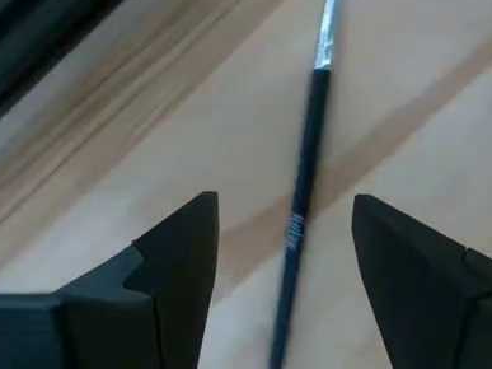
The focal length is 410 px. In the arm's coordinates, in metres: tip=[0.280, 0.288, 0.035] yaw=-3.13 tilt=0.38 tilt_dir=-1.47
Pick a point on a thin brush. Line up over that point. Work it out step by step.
Thin brush: at (305, 153)
Spot straight below the gripper: (290, 204)
Gap right in the picture ~ 0.004 m
Gap up in the picture ~ 0.016 m
Picture right, in the arm's axes = (cos(yaw), sin(yaw)) = (cos(-3.13), sin(-3.13)) = (-1.000, -0.012)
Picture up, in the arm's axes = (-sin(yaw), cos(yaw)) = (0.012, -1.000)
Move = gap right * picture right + gap up * picture up = 0.004 * (-1.000, -0.012) + 0.016 * (0.012, -1.000) = (-0.004, -0.016) m
New position = tip + move = (0.280, 0.288) + (-0.004, -0.016) = (0.276, 0.272) m
Distance to move = sqrt((-0.004)**2 + (-0.016)**2) = 0.016 m
Lined up before the move (within 0.02 m)? 0.016 < 0.02, so yes
